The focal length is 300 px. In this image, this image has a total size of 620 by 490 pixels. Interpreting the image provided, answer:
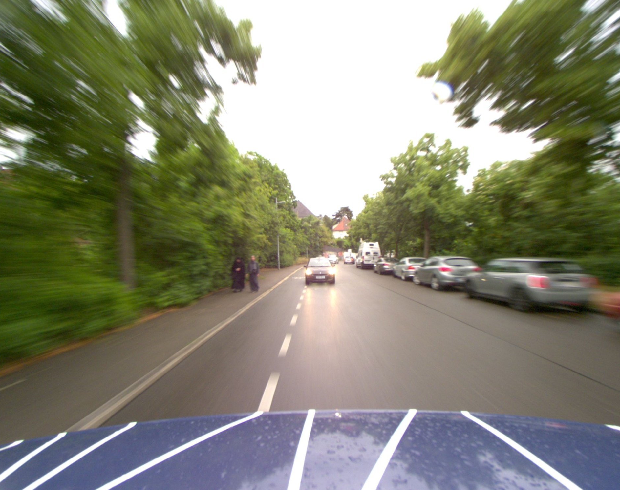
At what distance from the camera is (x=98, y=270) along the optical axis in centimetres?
1156

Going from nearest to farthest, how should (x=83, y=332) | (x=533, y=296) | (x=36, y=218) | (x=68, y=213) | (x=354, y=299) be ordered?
1. (x=36, y=218)
2. (x=83, y=332)
3. (x=533, y=296)
4. (x=68, y=213)
5. (x=354, y=299)

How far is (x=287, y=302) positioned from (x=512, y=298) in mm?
6945

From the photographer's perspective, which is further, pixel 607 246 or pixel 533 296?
pixel 607 246

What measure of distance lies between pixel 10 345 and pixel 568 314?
36.9 ft

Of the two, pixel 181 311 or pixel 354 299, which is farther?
pixel 354 299

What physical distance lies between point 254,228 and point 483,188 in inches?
549

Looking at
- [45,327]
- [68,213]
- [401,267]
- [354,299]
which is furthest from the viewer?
[401,267]

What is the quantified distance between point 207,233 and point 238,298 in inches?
109

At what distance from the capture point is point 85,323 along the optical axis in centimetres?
524

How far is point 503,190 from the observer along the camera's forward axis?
55.6ft

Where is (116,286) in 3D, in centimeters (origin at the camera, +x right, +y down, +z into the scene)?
(-492, 106, 760)

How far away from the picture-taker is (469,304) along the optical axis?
373 inches

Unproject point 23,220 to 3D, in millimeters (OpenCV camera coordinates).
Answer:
(-4053, -337, 4284)

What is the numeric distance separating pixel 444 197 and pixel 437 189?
157 centimetres

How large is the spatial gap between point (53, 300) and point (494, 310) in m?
10.1

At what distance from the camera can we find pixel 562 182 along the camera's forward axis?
872 cm

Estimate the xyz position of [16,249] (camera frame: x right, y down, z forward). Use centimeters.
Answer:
(-470, 9, 483)

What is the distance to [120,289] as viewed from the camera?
7419 millimetres

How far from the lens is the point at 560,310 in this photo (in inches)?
278

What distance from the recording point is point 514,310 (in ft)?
27.2

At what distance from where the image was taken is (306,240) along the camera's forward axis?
54510 millimetres

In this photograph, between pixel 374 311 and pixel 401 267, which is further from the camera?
pixel 401 267
